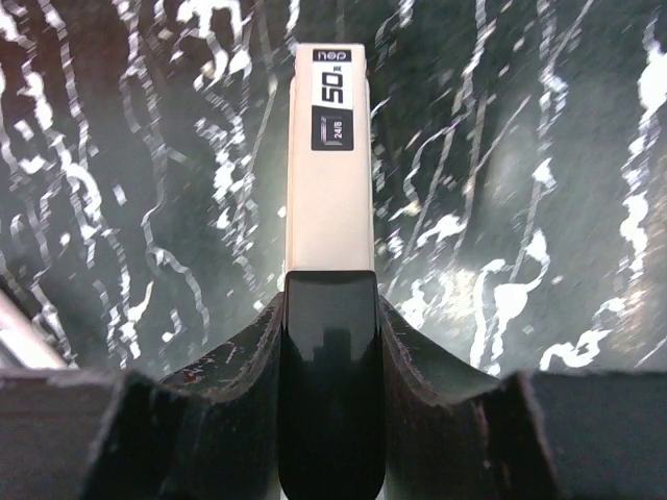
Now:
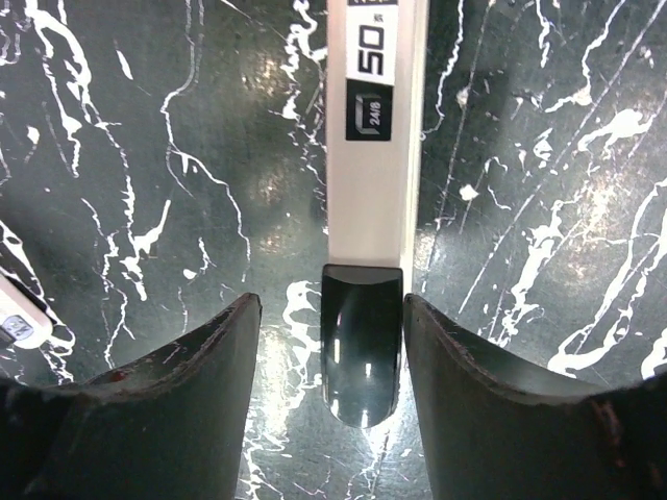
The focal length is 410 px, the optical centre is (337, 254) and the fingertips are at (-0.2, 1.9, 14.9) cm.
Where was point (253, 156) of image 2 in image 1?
[203, 251]
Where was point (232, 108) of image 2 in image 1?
[187, 220]
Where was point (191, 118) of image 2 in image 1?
[162, 226]
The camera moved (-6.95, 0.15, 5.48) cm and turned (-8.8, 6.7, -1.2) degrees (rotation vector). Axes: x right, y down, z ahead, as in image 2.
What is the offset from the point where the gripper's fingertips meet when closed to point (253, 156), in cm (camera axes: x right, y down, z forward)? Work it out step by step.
In image 1: (203, 251)
Lens distortion: small
Without the rotation = (203, 251) rotated by (8.8, -6.7, 1.2) degrees = (146, 182)
Parallax in x = 146 - 253 = -107 px
Pixels from centre = 146 - 337 = -191 px
Depth = (focal length · move right - pixels from centre · move ahead) / parallax = (410 · (-6.95) - (-191) · 5.48) / (-107) = (-2849.5 - (-1046.68)) / (-107) = -1802.82 / (-107) = 16.8 cm
Right of the camera = (x - centre x) · depth / focal length = (253 - 337) · 16.8 / 410 = -3.4 cm
Down from the camera = (y - centre y) · depth / focal length = (156 - 254) · 16.8 / 410 = -4.0 cm
Offset = (right, down, depth) - fingertips = (-3.4, -4.0, 16.8) - (-0.2, 1.9, 14.9) = (-3.2, -5.9, 1.9) cm
Is that point where the fingertips would close? no
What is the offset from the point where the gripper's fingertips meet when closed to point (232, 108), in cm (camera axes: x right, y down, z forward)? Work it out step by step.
In image 1: (187, 220)
Lens distortion: small
Without the rotation = (187, 220) rotated by (8.8, -6.7, 1.2) degrees = (126, 148)
Parallax in x = 126 - 232 = -106 px
Pixels from centre = 126 - 337 = -211 px
Depth = (focal length · move right - pixels from centre · move ahead) / parallax = (410 · (-6.95) - (-211) · 5.48) / (-106) = (-2849.5 - (-1156.28)) / (-106) = -1693.22 / (-106) = 16.0 cm
Right of the camera = (x - centre x) · depth / focal length = (232 - 337) · 16.0 / 410 = -4.1 cm
Down from the camera = (y - centre y) · depth / focal length = (108 - 254) · 16.0 / 410 = -5.7 cm
Offset = (right, down, depth) - fingertips = (-4.1, -5.7, 16.0) - (-0.2, 1.9, 14.9) = (-3.9, -7.6, 1.1) cm
Is that point where the fingertips would close? no
